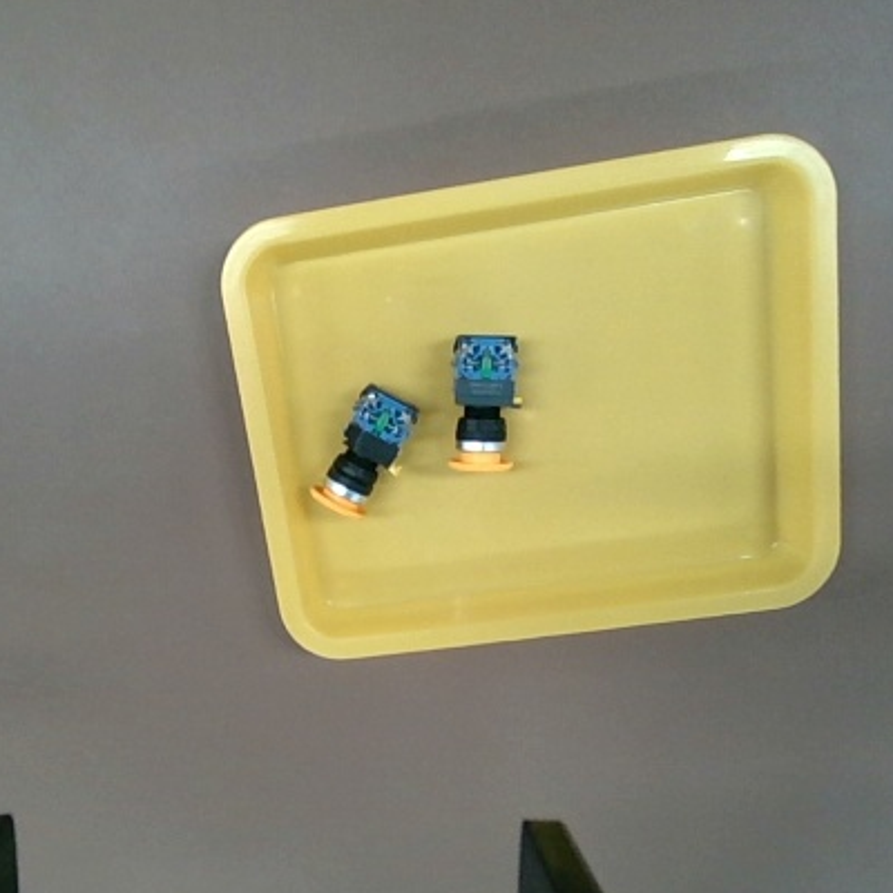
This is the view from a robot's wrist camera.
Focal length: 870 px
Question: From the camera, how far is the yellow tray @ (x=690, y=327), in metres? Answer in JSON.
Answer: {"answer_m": 0.501}

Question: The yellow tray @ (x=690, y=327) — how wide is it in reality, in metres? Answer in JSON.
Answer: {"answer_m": 0.336}

